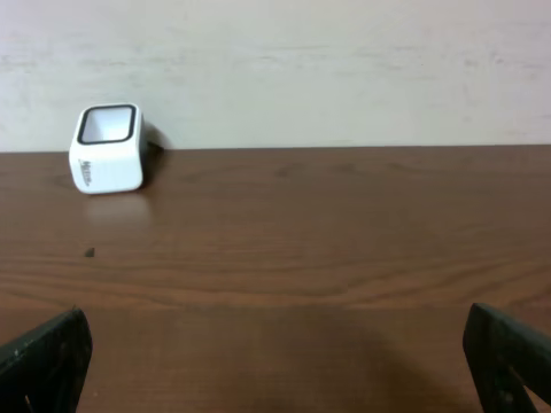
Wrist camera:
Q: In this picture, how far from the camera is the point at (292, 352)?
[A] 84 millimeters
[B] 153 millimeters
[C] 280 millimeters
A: [C] 280 millimeters
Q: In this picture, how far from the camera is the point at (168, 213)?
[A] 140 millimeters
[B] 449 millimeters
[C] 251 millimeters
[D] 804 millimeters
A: [B] 449 millimeters
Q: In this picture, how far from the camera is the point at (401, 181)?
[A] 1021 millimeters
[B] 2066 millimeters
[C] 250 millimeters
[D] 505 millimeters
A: [D] 505 millimeters
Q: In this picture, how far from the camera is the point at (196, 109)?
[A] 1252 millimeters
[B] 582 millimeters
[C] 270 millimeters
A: [B] 582 millimeters
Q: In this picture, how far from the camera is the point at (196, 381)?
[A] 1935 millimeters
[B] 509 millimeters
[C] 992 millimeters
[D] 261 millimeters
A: [D] 261 millimeters
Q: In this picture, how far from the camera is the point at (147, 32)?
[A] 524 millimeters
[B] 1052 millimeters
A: [A] 524 millimeters
